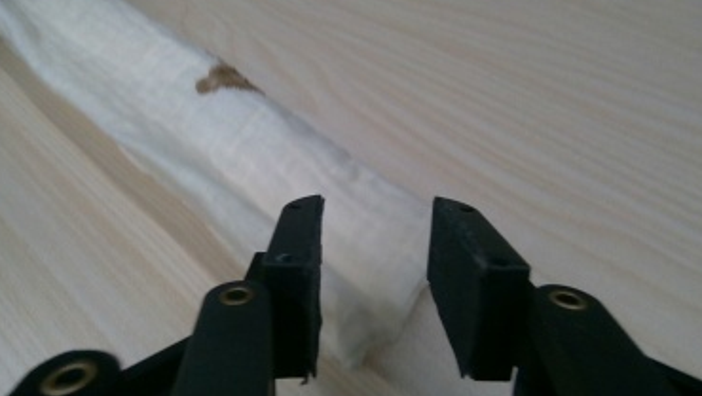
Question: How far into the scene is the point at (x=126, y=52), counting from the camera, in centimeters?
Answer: 20.1

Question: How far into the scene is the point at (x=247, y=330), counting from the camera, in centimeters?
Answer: 6.0

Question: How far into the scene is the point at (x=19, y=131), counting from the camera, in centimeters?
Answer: 19.1

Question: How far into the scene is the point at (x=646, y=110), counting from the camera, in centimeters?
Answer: 21.4

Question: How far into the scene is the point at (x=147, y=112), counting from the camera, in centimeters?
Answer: 18.6

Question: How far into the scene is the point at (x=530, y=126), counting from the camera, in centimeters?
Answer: 20.4

